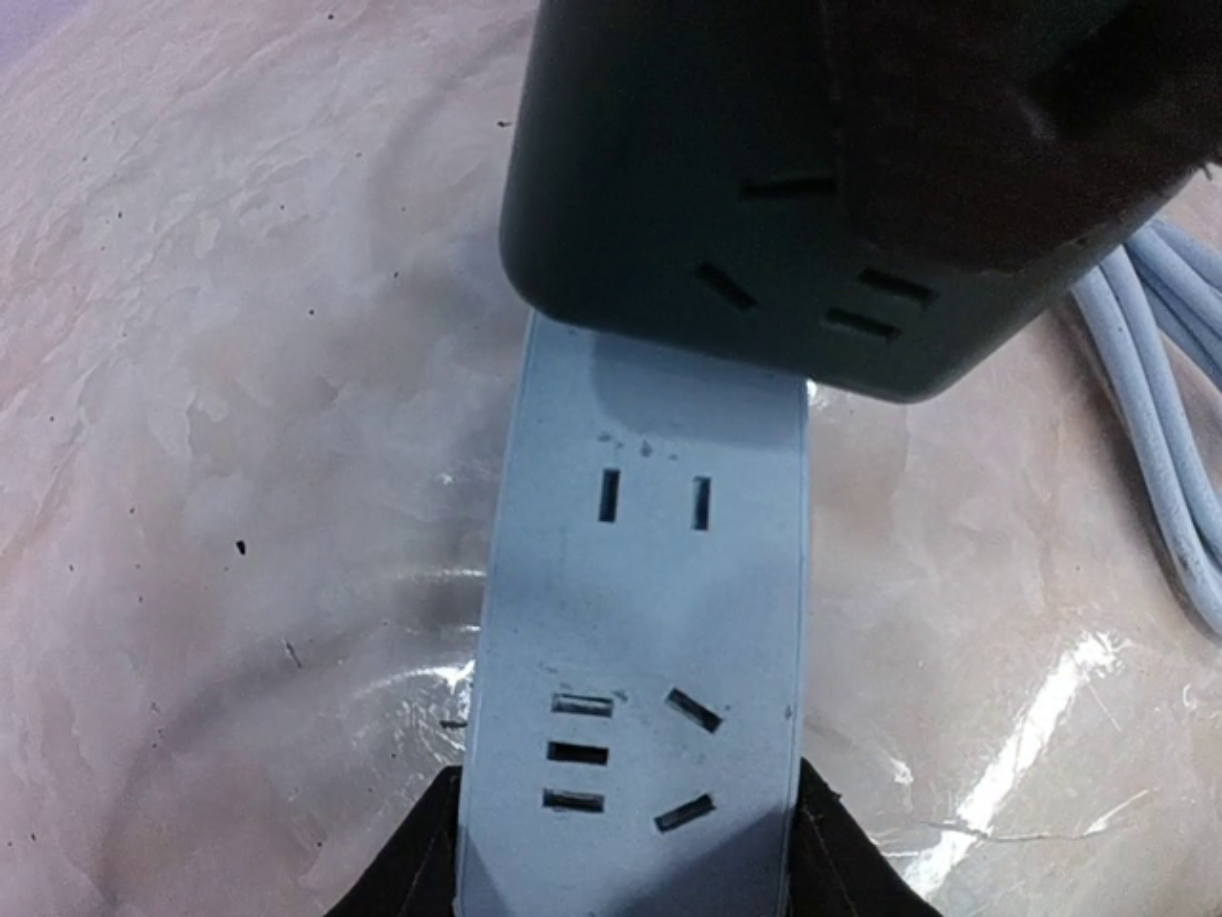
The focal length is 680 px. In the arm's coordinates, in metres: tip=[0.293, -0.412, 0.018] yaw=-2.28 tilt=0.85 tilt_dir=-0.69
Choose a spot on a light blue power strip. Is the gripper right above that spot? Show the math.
Light blue power strip: pixel (631, 774)
Where the gripper would land: (620, 793)
Error right in the image ≈ 0.002 m
Error up in the image ≈ 0.004 m
Image right, in the arm's axes = (cos(yaw), sin(yaw)) = (cos(-2.28), sin(-2.28)) = (-0.651, -0.759)
Image up, in the arm's axes = (-sin(yaw), cos(yaw)) = (0.759, -0.651)
Move = error right × image right + error up × image up = 0.002 × (-0.651, -0.759) + 0.004 × (0.759, -0.651) = (0.002, -0.004) m
Target = tip + move = (0.293, -0.412) + (0.002, -0.004) = (0.295, -0.416) m
Length of the move = √(0.002² + (-0.004)²) = 0.004 m
Lined up (within 0.02 m)? 0.004 < 0.02, so yes
